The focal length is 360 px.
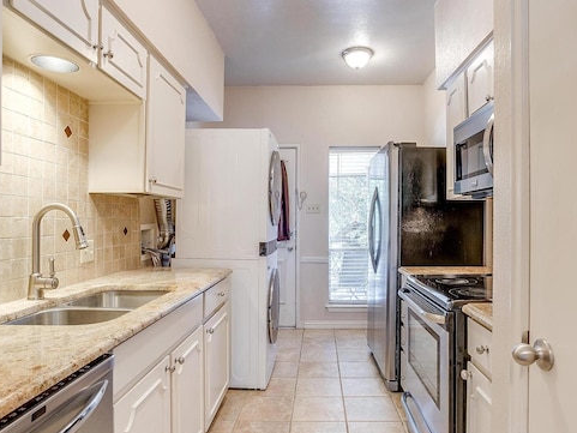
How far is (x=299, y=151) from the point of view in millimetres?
3934

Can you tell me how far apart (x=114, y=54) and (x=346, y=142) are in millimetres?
2676

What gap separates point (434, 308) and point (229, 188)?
156cm

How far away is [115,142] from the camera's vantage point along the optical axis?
197cm

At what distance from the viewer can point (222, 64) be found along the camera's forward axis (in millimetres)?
3140

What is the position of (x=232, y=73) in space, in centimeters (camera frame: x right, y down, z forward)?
(-54, -141, 366)

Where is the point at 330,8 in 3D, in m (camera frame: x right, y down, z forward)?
(0.29, -1.42, 2.47)

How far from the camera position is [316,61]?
3323 mm

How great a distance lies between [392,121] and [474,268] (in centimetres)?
207

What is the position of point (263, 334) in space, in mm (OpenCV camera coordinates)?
(-167, 816, 2543)

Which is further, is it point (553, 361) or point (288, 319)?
point (288, 319)

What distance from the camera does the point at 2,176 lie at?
1.47 m

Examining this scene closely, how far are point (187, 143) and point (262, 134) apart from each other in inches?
20.2

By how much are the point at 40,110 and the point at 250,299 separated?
157 cm

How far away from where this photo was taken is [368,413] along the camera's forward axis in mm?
2236

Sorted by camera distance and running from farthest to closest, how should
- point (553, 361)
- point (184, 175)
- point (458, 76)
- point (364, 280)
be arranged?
point (364, 280) > point (184, 175) > point (458, 76) > point (553, 361)

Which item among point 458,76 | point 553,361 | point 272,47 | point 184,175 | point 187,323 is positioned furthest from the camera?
point 272,47

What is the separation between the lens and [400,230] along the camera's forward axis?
243 centimetres

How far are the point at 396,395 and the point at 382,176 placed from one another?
1552 millimetres

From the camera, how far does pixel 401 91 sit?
3848 millimetres

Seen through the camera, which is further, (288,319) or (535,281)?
(288,319)

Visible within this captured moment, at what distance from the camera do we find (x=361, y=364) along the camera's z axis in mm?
2977

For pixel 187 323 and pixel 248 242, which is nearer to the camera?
pixel 187 323
